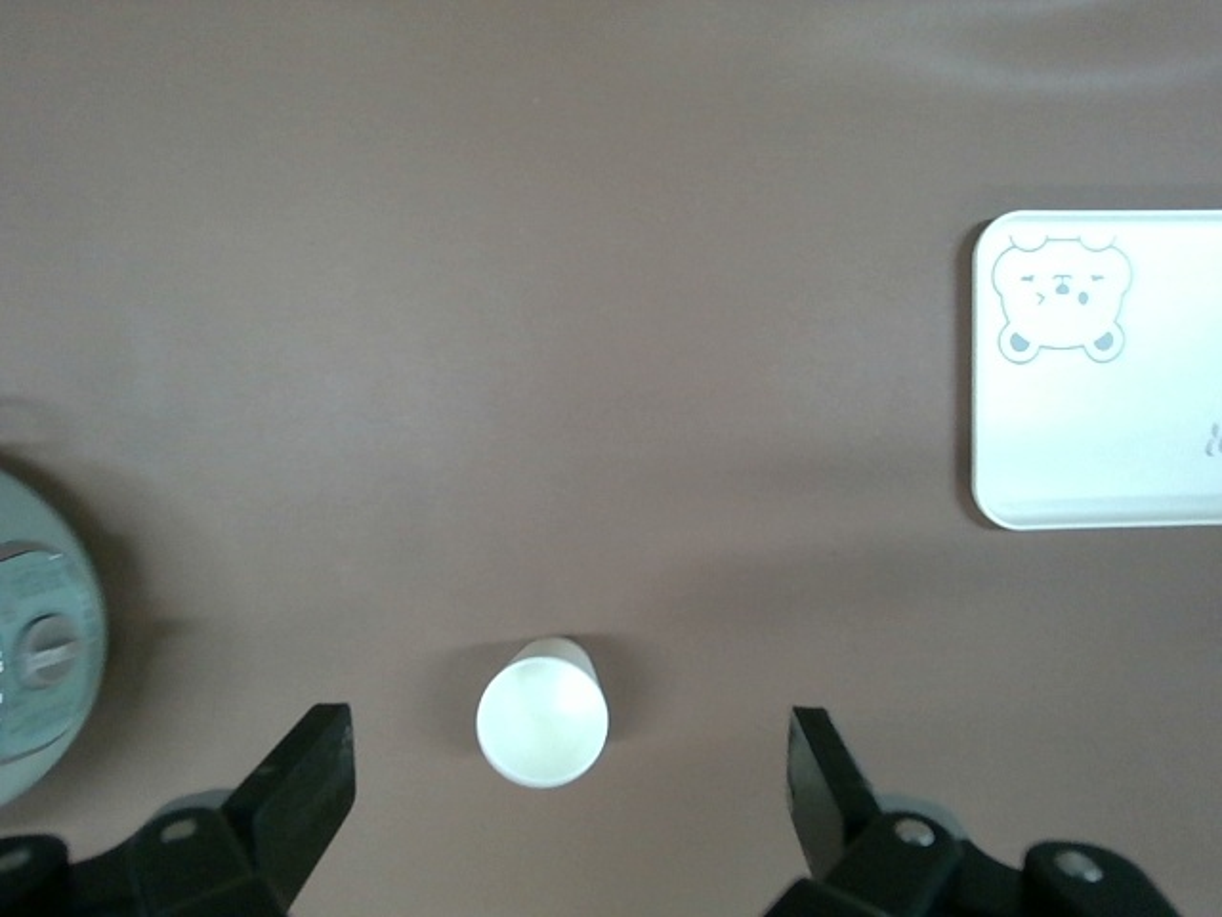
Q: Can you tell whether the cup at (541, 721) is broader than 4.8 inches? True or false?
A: False.
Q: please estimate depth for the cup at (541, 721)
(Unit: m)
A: ~0.43 meters.
